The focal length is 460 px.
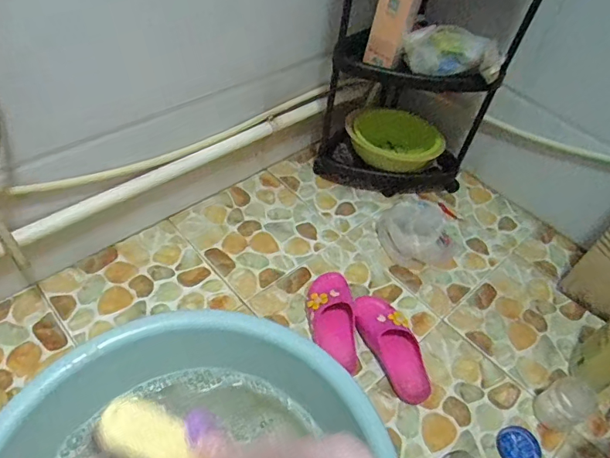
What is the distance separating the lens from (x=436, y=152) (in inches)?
45.66

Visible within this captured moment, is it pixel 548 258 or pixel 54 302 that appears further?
pixel 548 258

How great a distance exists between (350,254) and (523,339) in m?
0.405

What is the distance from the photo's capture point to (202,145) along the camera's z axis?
109.3 cm

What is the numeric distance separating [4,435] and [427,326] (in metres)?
0.741

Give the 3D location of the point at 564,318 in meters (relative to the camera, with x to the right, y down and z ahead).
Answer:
(0.563, 0.193, 0.987)

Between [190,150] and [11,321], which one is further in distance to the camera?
[190,150]

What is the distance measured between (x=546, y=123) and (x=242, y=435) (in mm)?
949

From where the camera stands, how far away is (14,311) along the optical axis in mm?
902

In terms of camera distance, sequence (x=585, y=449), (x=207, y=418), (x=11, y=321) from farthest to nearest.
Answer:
(x=11, y=321)
(x=585, y=449)
(x=207, y=418)

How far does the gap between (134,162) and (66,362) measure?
1.915 feet

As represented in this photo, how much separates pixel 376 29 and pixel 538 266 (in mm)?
657

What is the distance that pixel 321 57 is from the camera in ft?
3.646

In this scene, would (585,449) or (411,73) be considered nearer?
(585,449)

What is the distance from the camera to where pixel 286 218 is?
112.5cm

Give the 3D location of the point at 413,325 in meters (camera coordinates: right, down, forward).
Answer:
(0.225, 0.200, 0.951)

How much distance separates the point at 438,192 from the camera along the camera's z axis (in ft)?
3.950

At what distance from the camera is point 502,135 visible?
115.7 centimetres

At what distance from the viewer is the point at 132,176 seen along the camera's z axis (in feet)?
3.396

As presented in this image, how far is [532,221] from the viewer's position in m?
1.156

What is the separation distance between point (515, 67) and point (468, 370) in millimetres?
713

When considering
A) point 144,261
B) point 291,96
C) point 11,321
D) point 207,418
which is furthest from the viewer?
point 291,96

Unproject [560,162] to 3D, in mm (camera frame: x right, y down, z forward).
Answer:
(605, -158, 1078)
